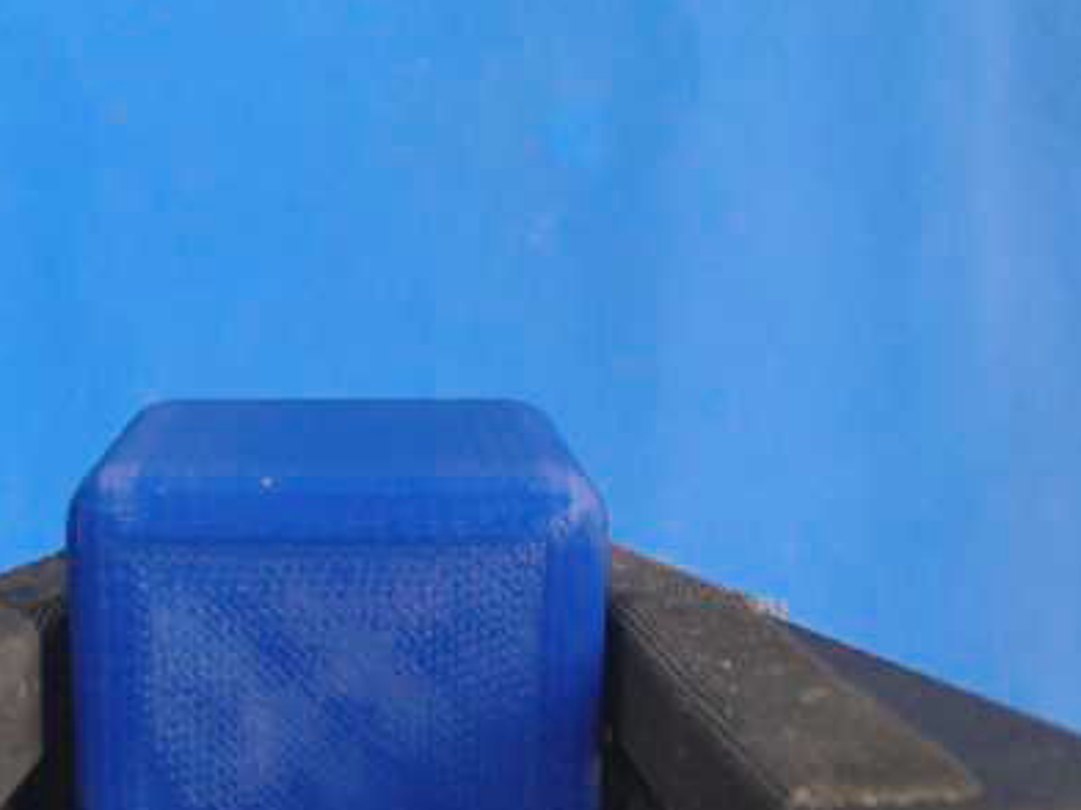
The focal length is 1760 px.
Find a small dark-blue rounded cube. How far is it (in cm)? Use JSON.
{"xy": [335, 701], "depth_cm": 12.8}
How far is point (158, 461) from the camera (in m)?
0.128
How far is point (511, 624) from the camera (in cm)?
12.7
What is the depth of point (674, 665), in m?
0.119
